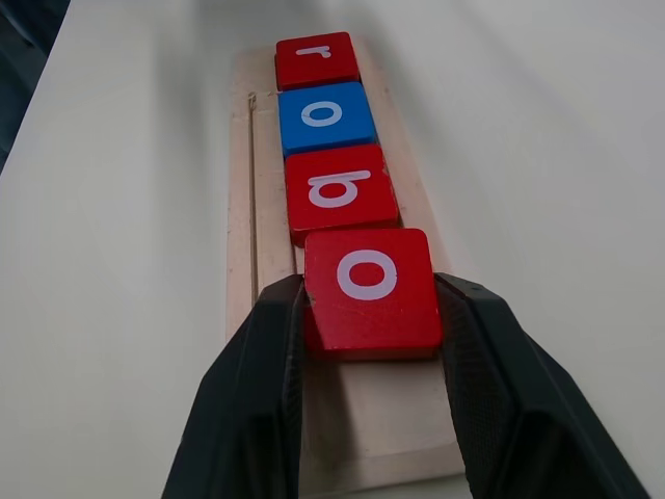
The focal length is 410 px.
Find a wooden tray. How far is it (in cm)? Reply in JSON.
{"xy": [377, 426], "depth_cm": 9.5}
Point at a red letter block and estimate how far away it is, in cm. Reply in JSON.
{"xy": [368, 278], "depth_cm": 9.7}
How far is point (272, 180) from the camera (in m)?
0.136
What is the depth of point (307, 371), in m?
0.102
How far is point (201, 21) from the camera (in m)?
0.205
